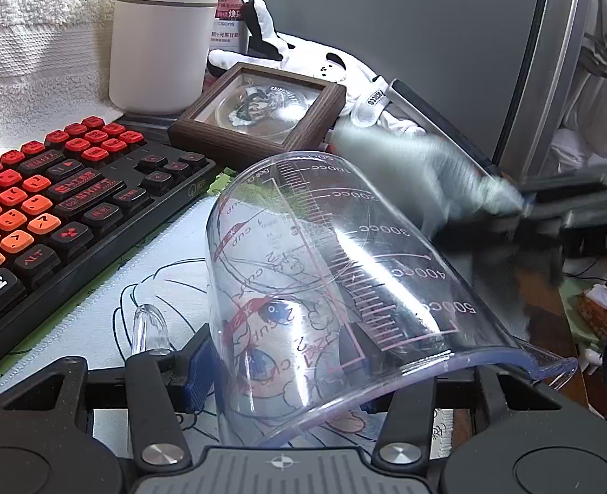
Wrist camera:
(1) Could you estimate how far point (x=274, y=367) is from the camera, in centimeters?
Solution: ~8.3 cm
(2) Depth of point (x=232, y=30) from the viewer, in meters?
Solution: ~0.386 m
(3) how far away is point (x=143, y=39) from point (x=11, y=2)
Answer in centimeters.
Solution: ~11.8 cm
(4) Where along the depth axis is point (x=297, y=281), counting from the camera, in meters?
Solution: ~0.094 m
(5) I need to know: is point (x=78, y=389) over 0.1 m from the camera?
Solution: no
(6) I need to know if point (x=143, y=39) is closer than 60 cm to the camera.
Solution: yes
